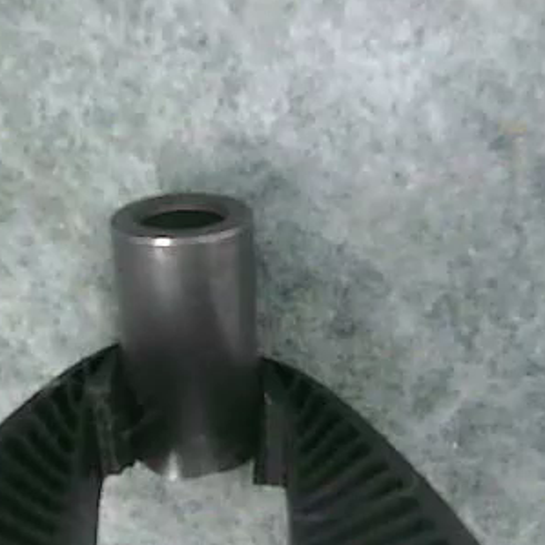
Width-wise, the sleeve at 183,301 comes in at 0.018m.
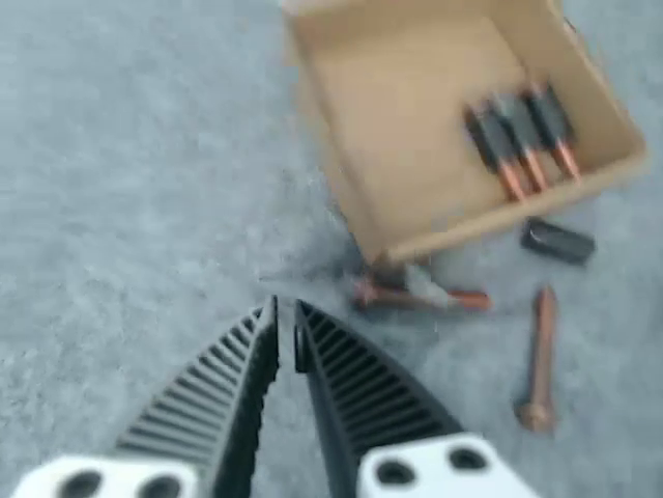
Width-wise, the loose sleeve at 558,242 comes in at 0.018m.
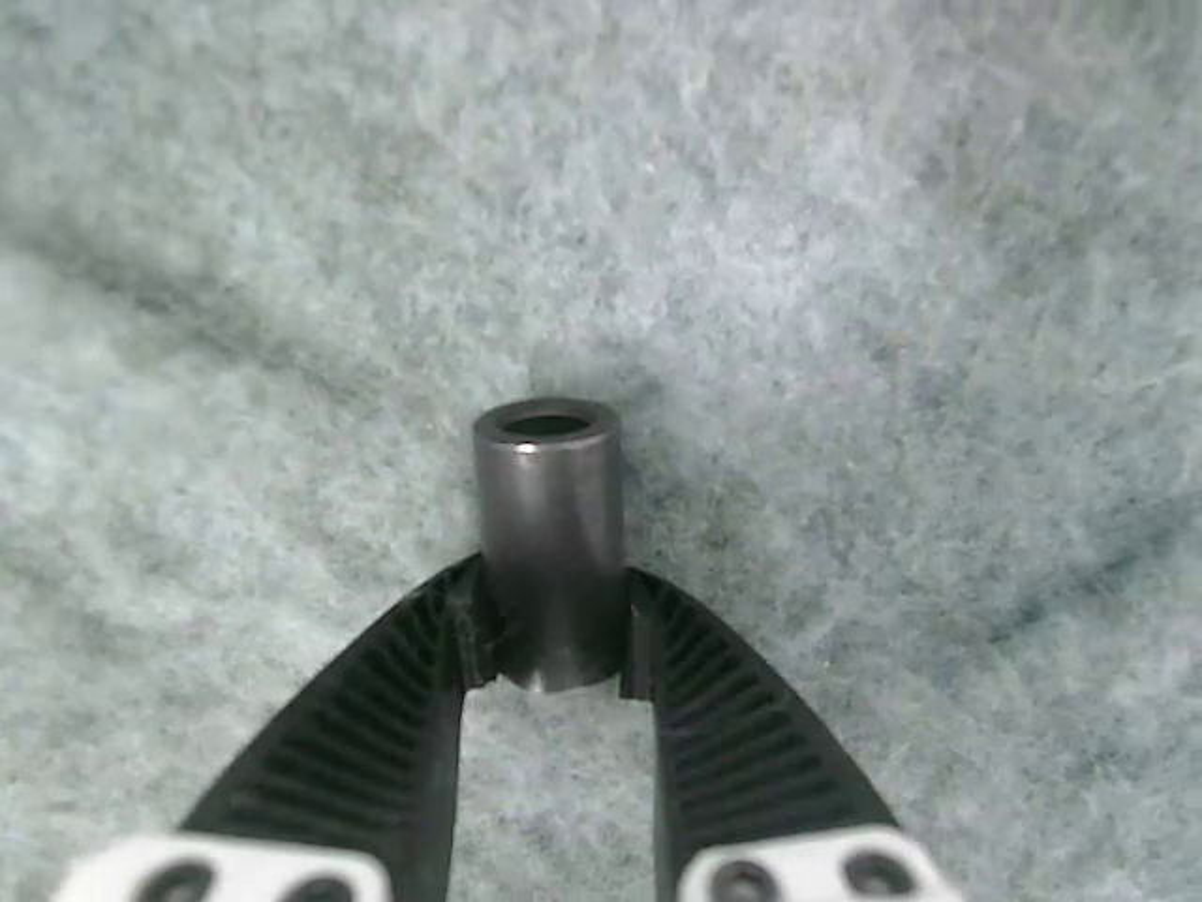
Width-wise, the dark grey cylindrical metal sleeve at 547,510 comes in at 0.018m.
